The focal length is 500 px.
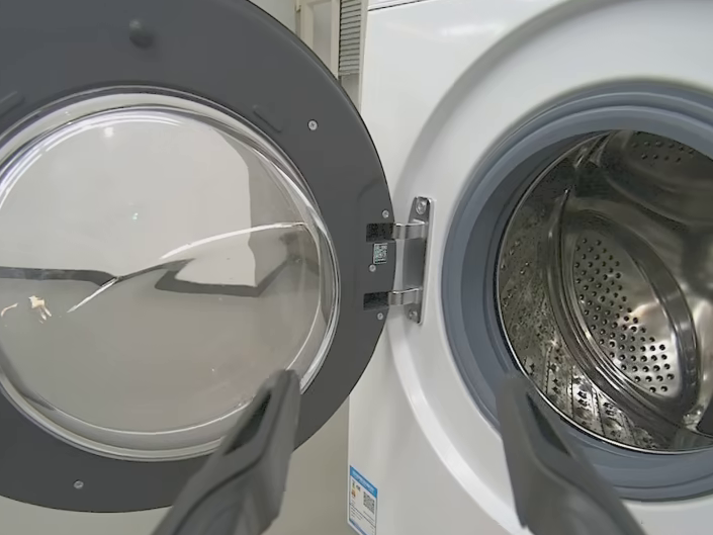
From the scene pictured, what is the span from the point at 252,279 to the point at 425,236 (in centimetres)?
20.2

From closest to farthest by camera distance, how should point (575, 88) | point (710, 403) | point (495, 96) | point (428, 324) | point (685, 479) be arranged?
point (685, 479)
point (575, 88)
point (495, 96)
point (428, 324)
point (710, 403)

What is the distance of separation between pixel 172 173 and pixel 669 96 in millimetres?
369

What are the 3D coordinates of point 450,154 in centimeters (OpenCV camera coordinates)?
(9.4, -11.3, 52.1)

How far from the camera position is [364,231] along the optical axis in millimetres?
522

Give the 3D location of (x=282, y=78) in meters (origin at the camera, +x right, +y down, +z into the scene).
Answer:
(-0.063, -0.157, 0.450)

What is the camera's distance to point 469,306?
21.53 inches

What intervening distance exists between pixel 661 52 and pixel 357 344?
1.209 feet

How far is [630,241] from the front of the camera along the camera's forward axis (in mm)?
736

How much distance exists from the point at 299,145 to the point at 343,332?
0.627 feet

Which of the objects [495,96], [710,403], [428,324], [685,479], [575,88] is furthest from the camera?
[710,403]

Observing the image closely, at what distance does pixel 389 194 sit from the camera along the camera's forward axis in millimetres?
570

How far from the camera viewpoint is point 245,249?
1.456 feet

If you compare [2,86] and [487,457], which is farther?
[487,457]

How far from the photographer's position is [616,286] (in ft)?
2.496

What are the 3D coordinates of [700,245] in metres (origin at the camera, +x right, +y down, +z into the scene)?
(0.464, -0.032, 0.657)

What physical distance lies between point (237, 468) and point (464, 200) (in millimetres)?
462

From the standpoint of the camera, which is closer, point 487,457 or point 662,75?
point 662,75

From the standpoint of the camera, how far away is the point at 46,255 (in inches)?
14.83

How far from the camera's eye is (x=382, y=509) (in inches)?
26.13

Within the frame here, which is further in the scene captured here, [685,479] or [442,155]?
[442,155]

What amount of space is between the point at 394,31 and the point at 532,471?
54.3cm

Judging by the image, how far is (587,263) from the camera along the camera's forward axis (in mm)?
800
